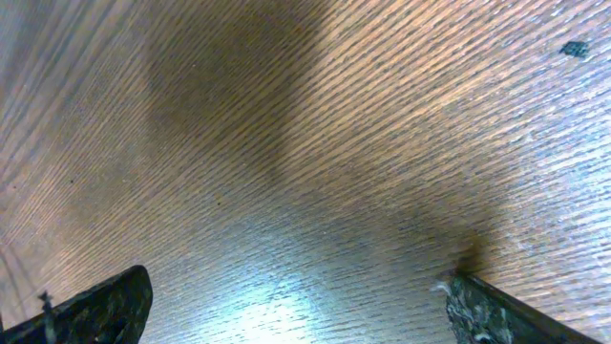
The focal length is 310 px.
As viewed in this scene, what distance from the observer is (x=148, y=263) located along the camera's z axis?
167 mm

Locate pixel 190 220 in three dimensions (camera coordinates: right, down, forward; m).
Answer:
(-0.052, 0.023, 0.144)

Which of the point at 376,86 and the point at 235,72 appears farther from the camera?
the point at 235,72

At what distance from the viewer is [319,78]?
0.334 ft

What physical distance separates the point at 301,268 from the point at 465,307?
2.31 inches

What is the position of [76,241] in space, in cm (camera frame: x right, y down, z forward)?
(-14.5, 4.5, 19.7)

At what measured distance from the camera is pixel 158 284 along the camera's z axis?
0.549 feet

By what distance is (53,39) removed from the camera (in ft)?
0.53

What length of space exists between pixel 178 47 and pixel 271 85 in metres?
0.05

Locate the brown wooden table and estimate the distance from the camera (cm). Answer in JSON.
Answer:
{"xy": [315, 125], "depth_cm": 10.6}

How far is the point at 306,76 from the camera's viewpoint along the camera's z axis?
103mm

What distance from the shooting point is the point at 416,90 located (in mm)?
89

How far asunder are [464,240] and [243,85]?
0.298ft

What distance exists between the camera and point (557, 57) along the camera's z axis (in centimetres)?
7.4

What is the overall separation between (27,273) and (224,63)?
0.847 ft

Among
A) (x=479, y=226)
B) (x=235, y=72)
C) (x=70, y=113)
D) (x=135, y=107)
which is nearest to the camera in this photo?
(x=479, y=226)

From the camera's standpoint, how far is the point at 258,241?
129 mm

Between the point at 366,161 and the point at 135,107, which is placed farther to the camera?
the point at 135,107
